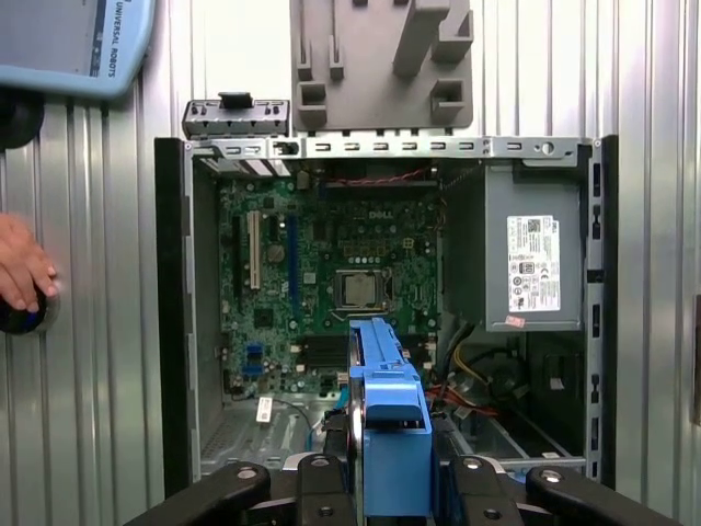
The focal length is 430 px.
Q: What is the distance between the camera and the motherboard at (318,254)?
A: I'd estimate 19.4 inches.
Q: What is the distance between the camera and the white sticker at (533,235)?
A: I'd estimate 13.8 inches.
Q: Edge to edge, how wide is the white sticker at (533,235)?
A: It's about 1.6 inches across.
